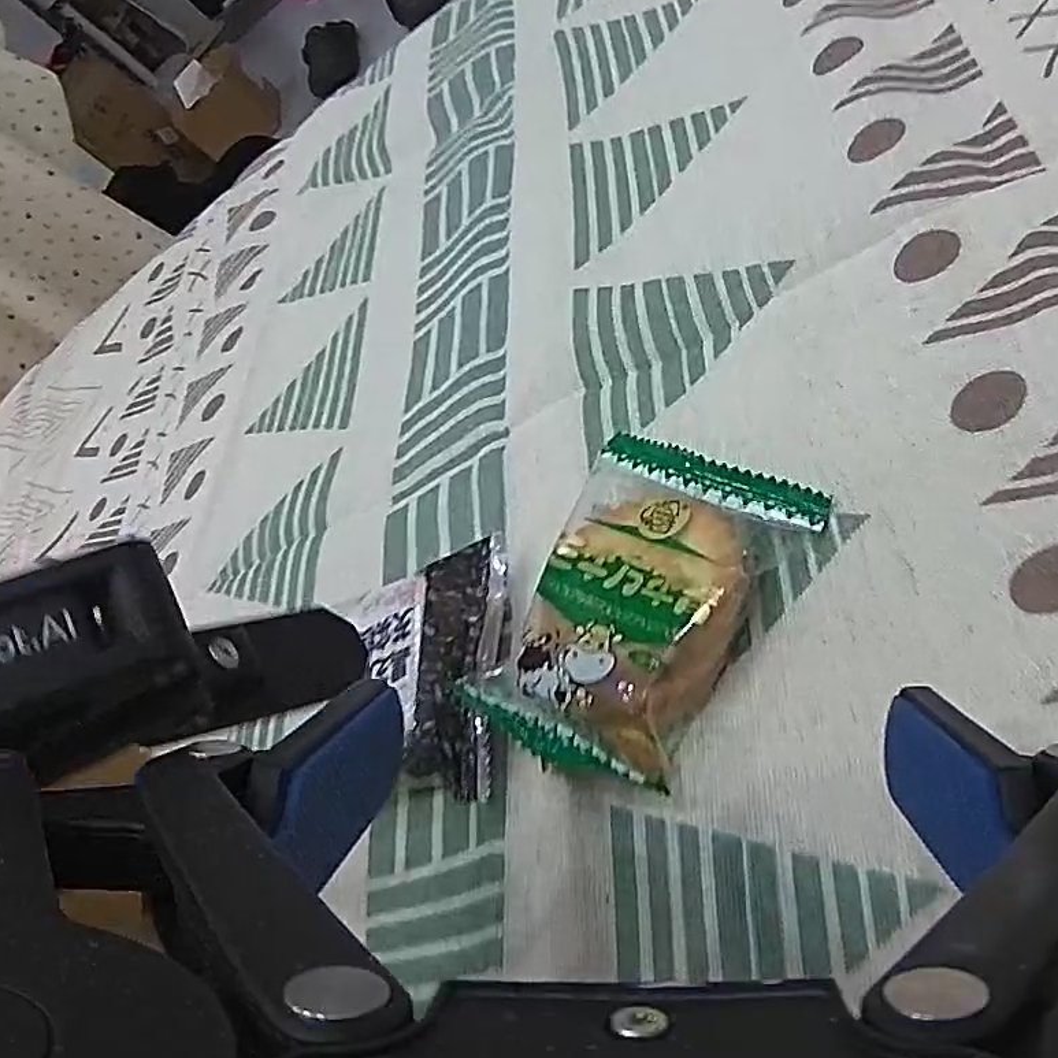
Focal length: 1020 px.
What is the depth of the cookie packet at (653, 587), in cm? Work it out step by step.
True span ≈ 7.9 cm
Edge pixels: (549, 762), (728, 464)
Span in the image = √((728 − 549)² + (762 − 464)²) = 348 px
Distance = focal length × true span ÷ span in the image = 1020 × 7.9 ÷ 348 = 23.2 cm
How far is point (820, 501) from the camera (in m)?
0.224
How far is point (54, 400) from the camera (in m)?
0.645
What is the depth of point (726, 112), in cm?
32.3
